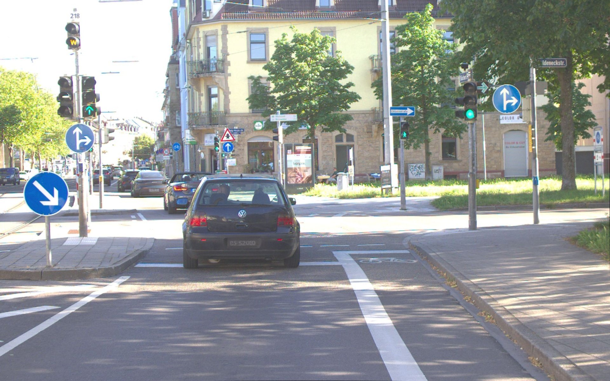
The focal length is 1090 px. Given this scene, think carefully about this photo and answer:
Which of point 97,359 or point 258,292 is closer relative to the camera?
point 97,359

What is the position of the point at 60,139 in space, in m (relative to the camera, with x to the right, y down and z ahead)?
(-4.87, -0.94, 21.88)

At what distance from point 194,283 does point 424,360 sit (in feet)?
19.2

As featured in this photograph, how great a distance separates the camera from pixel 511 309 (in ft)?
35.5

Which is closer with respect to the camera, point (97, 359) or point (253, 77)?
point (97, 359)

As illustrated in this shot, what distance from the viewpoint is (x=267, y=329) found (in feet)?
33.3

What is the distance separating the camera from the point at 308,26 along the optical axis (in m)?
74.1

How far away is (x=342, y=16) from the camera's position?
7386 cm

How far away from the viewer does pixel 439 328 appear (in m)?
10.3

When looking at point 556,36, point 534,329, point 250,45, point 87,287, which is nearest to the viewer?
point 534,329

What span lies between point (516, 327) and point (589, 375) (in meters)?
2.31

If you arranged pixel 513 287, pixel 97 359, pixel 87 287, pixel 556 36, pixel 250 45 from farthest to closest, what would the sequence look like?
pixel 250 45
pixel 556 36
pixel 87 287
pixel 513 287
pixel 97 359

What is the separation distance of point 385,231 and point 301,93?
124 feet

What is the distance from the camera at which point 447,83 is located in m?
60.6

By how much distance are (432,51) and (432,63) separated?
4.30ft

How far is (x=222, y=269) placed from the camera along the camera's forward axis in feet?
52.1

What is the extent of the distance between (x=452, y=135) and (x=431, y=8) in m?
8.81

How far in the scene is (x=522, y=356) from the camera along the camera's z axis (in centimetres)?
879

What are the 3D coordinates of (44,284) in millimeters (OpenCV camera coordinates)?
(-3359, 1258, 14144)

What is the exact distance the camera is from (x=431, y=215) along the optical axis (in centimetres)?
2899

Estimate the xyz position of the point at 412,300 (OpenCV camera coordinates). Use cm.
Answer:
(124, 128, 1231)

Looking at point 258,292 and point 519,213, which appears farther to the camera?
point 519,213

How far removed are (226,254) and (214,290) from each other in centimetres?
163
